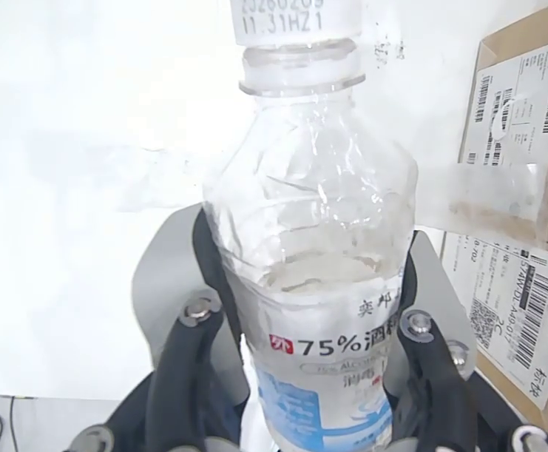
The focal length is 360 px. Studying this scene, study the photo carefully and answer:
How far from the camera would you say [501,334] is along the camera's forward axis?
20.8 centimetres

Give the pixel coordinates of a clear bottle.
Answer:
[306, 192]

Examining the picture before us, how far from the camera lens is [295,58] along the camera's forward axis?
84 millimetres

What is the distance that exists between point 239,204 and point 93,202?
9.13 inches

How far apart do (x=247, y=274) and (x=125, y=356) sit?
10.56 inches

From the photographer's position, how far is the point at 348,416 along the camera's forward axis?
4.59 inches

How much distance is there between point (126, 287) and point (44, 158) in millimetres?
116

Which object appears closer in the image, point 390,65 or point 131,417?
point 131,417

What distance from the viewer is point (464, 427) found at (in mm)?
63

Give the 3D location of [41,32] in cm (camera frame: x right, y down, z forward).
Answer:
(-16.4, -13.6, 26.1)

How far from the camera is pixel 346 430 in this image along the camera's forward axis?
0.12 metres

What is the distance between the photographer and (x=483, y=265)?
23.5cm

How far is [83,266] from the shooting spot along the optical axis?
0.30 m

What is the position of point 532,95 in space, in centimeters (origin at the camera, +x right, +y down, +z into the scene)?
(15.2, -7.8, 19.1)

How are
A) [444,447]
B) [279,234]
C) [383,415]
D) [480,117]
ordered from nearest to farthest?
1. [444,447]
2. [279,234]
3. [383,415]
4. [480,117]

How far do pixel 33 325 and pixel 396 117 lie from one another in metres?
0.35

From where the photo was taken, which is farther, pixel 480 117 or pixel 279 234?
pixel 480 117

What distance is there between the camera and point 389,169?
9.1 cm
